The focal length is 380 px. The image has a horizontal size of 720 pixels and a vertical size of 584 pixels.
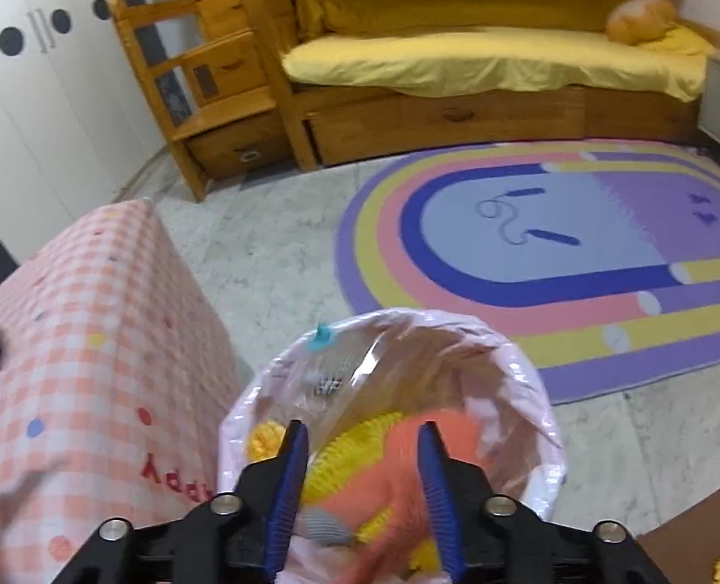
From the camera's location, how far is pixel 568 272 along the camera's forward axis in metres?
0.699

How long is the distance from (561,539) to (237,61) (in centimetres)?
164.0

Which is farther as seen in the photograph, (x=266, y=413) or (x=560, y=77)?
(x=560, y=77)

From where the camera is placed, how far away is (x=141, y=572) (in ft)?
0.181

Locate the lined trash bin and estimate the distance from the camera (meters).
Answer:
(541, 407), 0.250 meters

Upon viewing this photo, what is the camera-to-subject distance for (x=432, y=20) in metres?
1.577

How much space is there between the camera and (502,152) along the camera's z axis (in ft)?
3.609

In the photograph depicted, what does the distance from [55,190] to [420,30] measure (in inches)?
65.02

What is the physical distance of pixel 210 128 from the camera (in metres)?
1.161

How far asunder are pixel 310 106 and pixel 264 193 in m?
0.331

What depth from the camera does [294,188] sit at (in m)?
1.195

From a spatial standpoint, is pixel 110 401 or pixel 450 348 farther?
pixel 450 348

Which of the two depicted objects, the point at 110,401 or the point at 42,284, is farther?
the point at 42,284

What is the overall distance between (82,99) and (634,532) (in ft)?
7.771

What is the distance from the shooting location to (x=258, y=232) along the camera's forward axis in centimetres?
105.4

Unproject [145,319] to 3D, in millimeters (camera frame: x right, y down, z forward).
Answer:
(-200, 21, 315)

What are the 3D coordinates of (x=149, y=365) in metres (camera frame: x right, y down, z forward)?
(-0.175, 0.056, 0.277)

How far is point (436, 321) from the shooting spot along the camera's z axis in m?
0.329

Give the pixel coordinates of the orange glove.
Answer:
[393,476]
